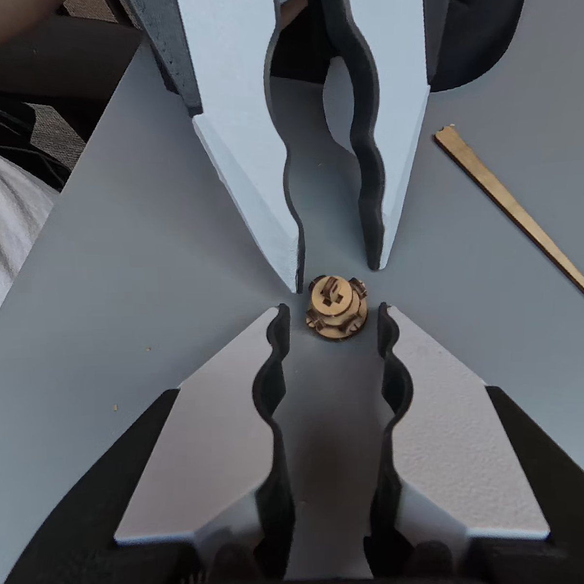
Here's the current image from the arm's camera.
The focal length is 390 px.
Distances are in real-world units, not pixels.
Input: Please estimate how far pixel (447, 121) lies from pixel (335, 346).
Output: About 12.0 centimetres
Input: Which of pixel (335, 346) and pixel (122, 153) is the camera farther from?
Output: Pixel (122, 153)
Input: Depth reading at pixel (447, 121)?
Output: About 18.4 centimetres
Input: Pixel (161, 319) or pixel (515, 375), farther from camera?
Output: Pixel (161, 319)
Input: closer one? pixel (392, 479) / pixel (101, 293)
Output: Pixel (392, 479)
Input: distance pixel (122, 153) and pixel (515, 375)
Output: About 21.2 centimetres
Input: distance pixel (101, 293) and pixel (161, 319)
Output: About 3.3 centimetres
